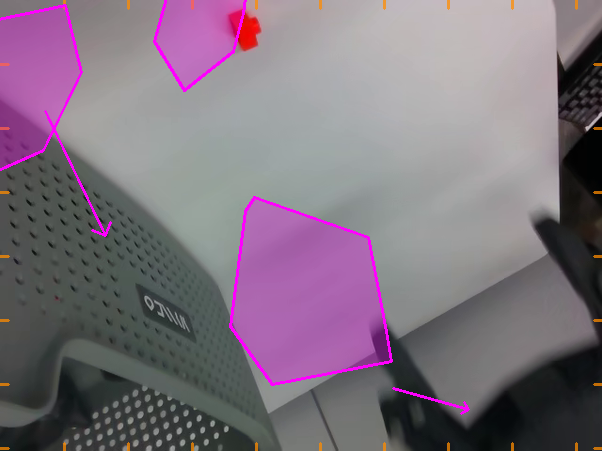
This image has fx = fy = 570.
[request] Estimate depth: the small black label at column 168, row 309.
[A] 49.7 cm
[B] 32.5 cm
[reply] [B]
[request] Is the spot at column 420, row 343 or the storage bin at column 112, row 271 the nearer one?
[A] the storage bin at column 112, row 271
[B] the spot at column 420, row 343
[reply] [A]
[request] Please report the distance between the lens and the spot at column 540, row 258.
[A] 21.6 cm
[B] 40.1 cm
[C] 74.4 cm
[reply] [C]
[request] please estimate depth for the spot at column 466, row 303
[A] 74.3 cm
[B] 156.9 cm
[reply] [A]
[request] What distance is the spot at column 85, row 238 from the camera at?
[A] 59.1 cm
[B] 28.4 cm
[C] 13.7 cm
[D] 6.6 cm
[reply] [B]
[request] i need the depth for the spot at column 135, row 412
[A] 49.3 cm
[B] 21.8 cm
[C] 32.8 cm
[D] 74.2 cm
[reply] [A]
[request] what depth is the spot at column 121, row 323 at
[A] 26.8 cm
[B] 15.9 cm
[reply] [A]
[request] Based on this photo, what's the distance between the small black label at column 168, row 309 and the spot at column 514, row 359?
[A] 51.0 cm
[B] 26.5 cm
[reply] [A]
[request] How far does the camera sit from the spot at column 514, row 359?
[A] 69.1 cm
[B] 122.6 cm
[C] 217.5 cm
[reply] [A]
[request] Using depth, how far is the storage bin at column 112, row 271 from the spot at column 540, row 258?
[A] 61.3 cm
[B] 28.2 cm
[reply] [A]
